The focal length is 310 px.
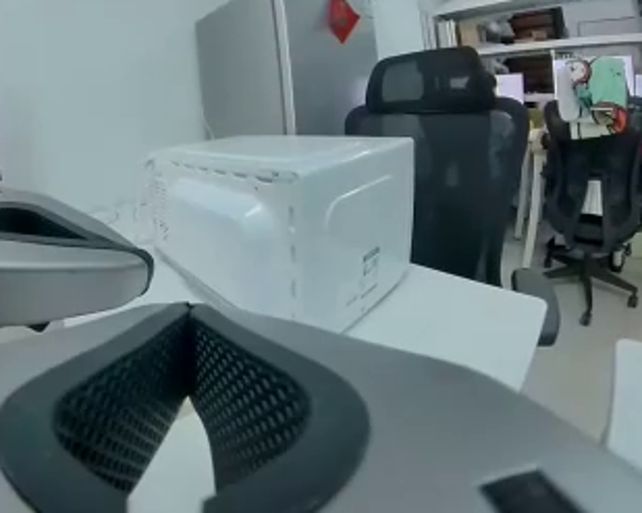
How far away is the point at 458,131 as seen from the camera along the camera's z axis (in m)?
0.835

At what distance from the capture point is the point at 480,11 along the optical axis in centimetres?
254.8

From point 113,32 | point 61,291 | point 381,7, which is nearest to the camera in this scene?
point 61,291

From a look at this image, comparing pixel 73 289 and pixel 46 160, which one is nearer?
pixel 73 289

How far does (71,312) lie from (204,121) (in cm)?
129.7

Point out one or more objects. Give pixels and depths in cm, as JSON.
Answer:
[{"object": "tall grey cabinet", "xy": [279, 65], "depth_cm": 81.6}]

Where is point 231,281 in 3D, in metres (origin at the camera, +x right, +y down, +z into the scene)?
(-0.126, 0.040, 0.461)

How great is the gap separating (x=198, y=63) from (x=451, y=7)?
9.751 ft

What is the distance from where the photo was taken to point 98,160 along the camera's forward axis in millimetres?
920

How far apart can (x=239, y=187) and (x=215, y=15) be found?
991 millimetres

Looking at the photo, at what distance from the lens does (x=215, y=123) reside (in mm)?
1150

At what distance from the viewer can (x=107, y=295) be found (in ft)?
0.420

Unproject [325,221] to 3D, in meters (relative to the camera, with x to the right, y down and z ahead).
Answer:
(0.005, -0.040, 0.375)

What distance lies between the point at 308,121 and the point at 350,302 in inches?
25.00

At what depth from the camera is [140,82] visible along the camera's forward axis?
0.932 metres

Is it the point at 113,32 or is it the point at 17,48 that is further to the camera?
the point at 113,32

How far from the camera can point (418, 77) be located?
0.826 m

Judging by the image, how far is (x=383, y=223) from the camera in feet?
1.617
